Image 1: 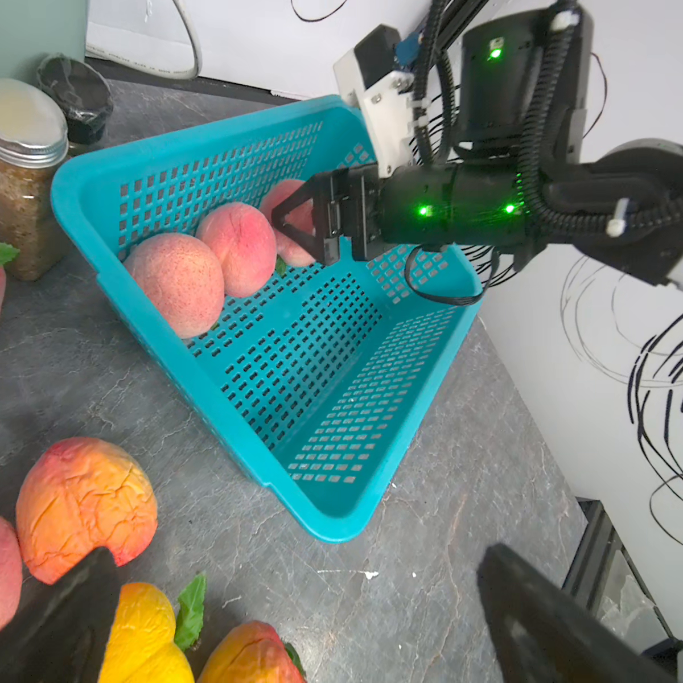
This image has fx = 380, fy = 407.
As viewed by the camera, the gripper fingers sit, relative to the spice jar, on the right.
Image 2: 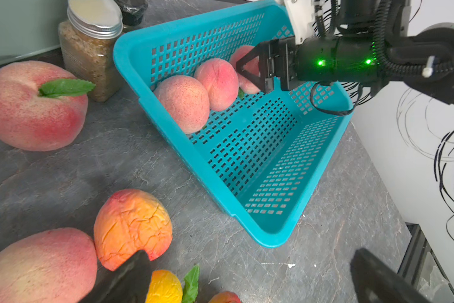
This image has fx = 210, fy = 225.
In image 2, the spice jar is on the left.
